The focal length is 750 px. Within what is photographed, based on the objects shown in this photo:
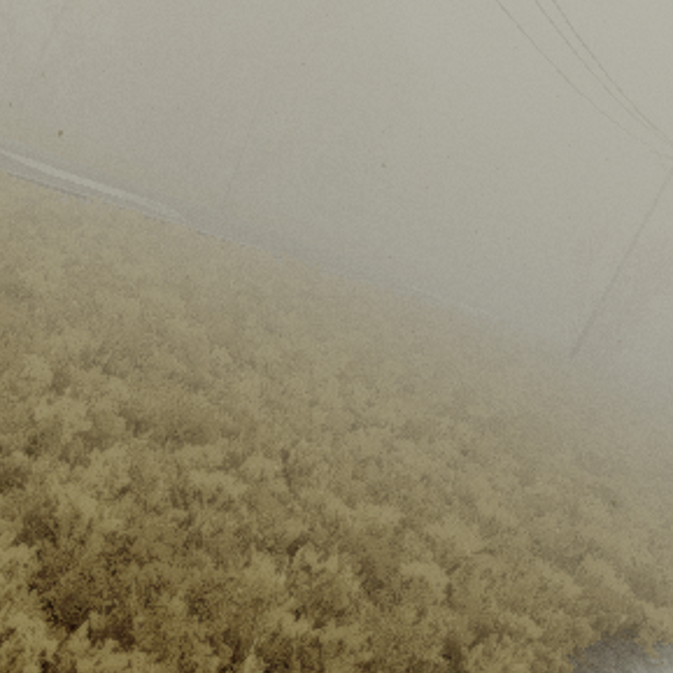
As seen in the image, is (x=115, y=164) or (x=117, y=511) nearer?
(x=117, y=511)

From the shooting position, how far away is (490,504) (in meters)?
10.6

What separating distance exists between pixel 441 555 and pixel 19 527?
508cm

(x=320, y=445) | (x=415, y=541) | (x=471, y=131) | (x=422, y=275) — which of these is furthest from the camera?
(x=471, y=131)

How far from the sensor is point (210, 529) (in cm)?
719

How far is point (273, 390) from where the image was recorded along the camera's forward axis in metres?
11.3

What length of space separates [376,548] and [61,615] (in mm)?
3214

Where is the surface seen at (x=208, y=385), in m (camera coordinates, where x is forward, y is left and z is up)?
(11.43, 2.01, -0.77)

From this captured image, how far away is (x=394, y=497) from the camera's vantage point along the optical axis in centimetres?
995

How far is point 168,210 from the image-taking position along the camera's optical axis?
27.5m

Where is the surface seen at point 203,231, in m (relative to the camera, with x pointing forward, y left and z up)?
(26.95, 4.88, 3.77)

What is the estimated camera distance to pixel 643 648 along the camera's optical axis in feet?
32.4

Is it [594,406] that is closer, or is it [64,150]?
[594,406]

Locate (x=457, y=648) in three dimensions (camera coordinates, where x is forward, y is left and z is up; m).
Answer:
(7.35, -1.18, -3.09)

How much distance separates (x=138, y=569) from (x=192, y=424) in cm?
347

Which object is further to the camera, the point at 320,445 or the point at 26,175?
the point at 26,175

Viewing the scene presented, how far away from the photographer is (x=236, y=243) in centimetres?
2766

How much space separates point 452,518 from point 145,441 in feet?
14.6

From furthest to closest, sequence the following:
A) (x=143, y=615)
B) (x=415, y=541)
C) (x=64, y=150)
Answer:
1. (x=64, y=150)
2. (x=415, y=541)
3. (x=143, y=615)

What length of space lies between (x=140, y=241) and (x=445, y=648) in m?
13.9

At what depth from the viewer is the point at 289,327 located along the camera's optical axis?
16399 millimetres

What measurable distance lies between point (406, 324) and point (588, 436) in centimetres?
734

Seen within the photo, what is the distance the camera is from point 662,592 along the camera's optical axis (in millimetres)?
10935
